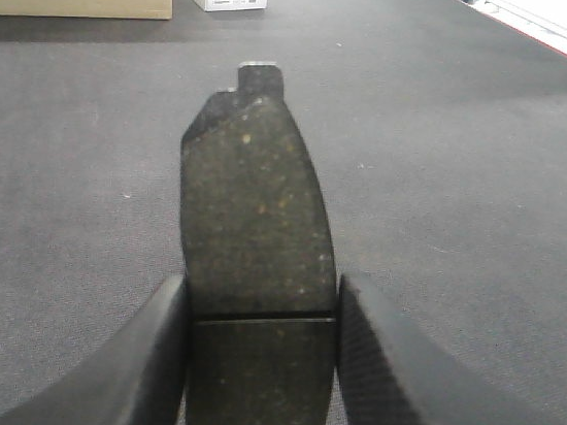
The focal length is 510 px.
(1) Tell me which of the point at column 128, row 76 and the point at column 271, row 360 is more distant from the lens. Answer in a sentence.
Solution: Ranking the point at column 128, row 76 and the point at column 271, row 360 by depth, the farther comes out as the point at column 128, row 76.
(2) Between the point at column 168, row 399 and the point at column 43, row 307, which is further from where the shot was taken? Answer in a sentence.
Solution: Comparing the point at column 43, row 307 with the point at column 168, row 399, the object at greater depth is the point at column 43, row 307.
(3) In this picture, how far from the camera is the point at column 15, row 255? Answer in a sentence.
Solution: The camera sees the point at column 15, row 255 at a depth of 44.0 cm.
